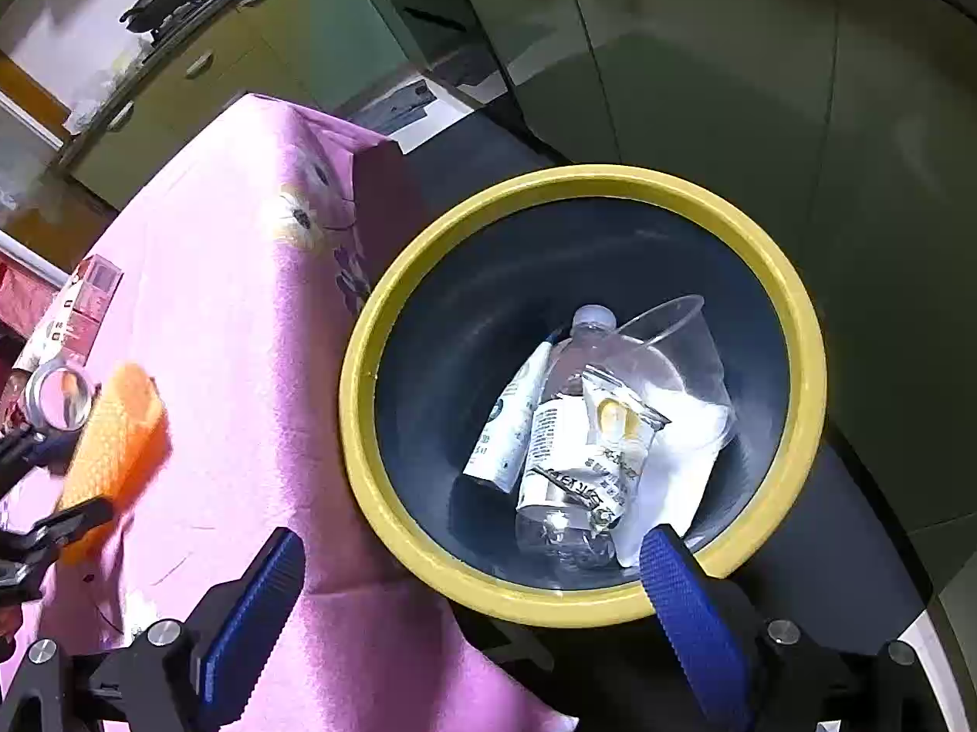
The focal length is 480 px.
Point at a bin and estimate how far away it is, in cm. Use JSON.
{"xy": [394, 304], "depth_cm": 26.1}
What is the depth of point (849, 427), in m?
0.577
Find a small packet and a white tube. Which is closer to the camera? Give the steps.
Small packet: at (618, 419), depth ~ 23.6 cm
White tube: at (510, 427), depth ~ 31.8 cm
Compare the depths: 23.6 < 31.8
Closer to the camera: small packet
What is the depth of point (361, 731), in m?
0.147
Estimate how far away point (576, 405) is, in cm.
28.3
